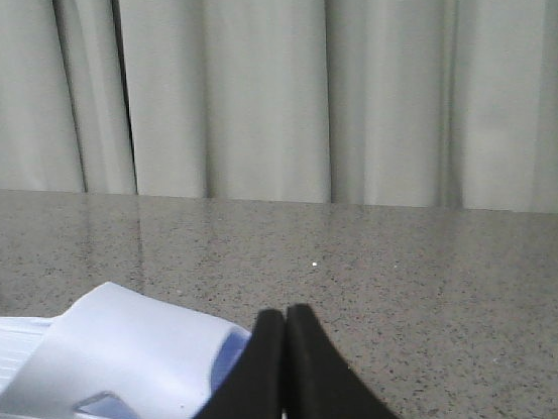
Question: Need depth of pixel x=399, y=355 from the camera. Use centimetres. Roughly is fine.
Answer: 31

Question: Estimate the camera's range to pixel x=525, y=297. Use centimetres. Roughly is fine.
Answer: 39

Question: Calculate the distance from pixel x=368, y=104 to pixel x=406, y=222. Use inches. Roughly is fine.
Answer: 6

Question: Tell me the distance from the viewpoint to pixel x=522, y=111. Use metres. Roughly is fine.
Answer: 0.59

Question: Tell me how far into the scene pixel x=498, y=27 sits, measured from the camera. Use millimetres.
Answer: 572

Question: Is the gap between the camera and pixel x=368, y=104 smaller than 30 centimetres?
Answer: nope

